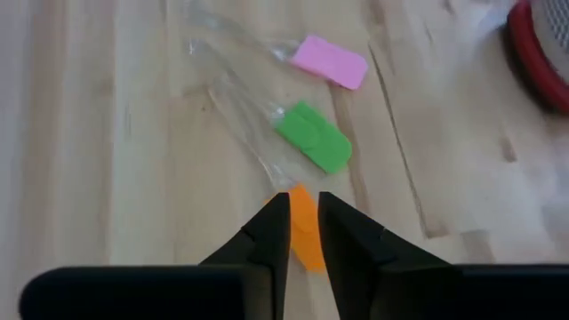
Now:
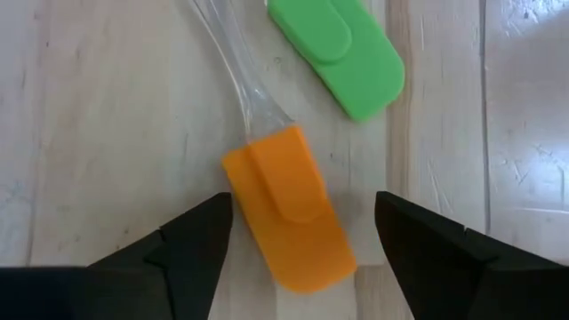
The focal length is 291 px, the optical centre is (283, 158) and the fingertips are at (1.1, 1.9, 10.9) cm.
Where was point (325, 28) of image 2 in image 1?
[304, 132]
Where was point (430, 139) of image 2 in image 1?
[374, 175]
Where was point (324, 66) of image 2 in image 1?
[307, 150]
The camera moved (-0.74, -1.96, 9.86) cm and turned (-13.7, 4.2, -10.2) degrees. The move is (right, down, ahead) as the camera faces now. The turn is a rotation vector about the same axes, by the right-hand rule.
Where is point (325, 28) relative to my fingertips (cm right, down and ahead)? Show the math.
Same point in image 1: (304, 132)
Lens distortion: small
Corrected for the turn = (304, 132) rotated by (13.7, -4.2, 10.2) degrees = (294, 62)
Parallax in y = 62 - 28 = 34 px
Pixels from centre = 62 - 158 = -96 px
Depth = (focal length · move down - pixels from centre · move ahead) / parallax = (291 · (-1.96) - (-96) · 9.86) / 34 = (-570.36 - (-946.56)) / 34 = 376.2 / 34 = 11.1 cm
Right of the camera = (x - centre x) · depth / focal length = (325 - 283) · 11.1 / 291 = 1.6 cm
Down from the camera = (y - centre y) · depth / focal length = (28 - 158) · 11.1 / 291 = -5.0 cm
From the fingertips = (right, down, depth) - fingertips = (1.6, -5.0, 11.1) - (1.1, 1.9, 10.9) = (0.5, -6.9, 0.2) cm
If I closed now, would that point be between the fingertips? no
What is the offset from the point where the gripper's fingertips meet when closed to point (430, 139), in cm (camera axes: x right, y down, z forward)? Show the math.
Same point in image 1: (374, 175)
Lens distortion: small
Corrected for the turn = (374, 175) rotated by (13.7, -4.2, 10.2) degrees = (354, 119)
Parallax in x = 354 - 430 = -76 px
Pixels from centre = 354 - 283 = 71 px
Depth = (focal length · move right - pixels from centre · move ahead) / parallax = (291 · (-0.74) - 71 · 9.86) / (-76) = (-215.34 - 700.06) / (-76) = -915.4 / (-76) = 12.0 cm
Right of the camera = (x - centre x) · depth / focal length = (430 - 283) · 12.0 / 291 = 6.1 cm
Down from the camera = (y - centre y) · depth / focal length = (139 - 158) · 12.0 / 291 = -0.8 cm
From the fingertips = (right, down, depth) - fingertips = (6.1, -0.8, 12.0) - (1.1, 1.9, 10.9) = (5.0, -2.7, 1.1) cm
If I closed now, would that point be between the fingertips? no
